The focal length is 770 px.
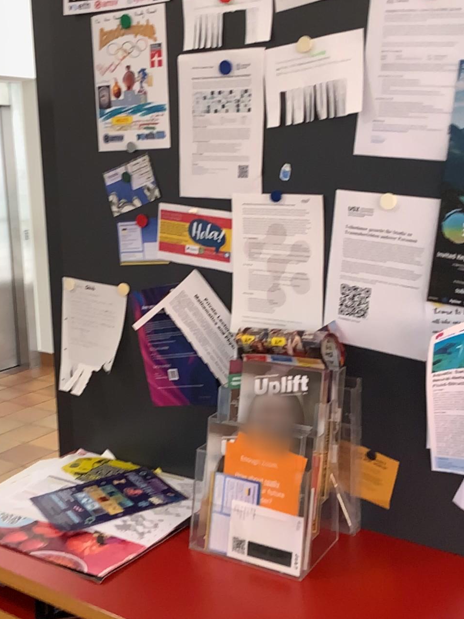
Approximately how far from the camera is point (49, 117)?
73.2 inches

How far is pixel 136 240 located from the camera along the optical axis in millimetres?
1778

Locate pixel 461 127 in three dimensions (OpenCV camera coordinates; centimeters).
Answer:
(39, -31, 133)

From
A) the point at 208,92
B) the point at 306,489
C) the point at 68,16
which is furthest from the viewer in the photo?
the point at 68,16

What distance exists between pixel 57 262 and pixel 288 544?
2.98 feet

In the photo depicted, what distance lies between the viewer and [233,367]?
1.58 meters

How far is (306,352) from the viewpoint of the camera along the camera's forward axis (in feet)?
4.93

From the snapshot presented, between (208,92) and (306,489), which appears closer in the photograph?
(306,489)

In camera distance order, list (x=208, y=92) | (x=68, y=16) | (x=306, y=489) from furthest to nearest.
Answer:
(x=68, y=16), (x=208, y=92), (x=306, y=489)

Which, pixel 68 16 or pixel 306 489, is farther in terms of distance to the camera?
pixel 68 16

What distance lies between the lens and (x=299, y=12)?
1.45 meters

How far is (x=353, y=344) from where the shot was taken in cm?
152

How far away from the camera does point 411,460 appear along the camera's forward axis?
149cm

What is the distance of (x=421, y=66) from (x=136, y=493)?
1.05m

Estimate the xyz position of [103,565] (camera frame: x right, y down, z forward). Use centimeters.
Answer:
(-24, 47, 142)

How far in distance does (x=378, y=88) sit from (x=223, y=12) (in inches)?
14.8

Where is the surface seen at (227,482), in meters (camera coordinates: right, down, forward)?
(-0.01, 0.33, 1.49)

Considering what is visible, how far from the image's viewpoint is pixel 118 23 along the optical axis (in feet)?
5.57

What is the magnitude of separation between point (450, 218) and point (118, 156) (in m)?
0.79

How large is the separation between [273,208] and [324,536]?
66 cm

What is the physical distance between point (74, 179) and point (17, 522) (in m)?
0.80

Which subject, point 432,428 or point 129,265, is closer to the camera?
point 432,428

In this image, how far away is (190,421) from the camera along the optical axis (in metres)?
1.77
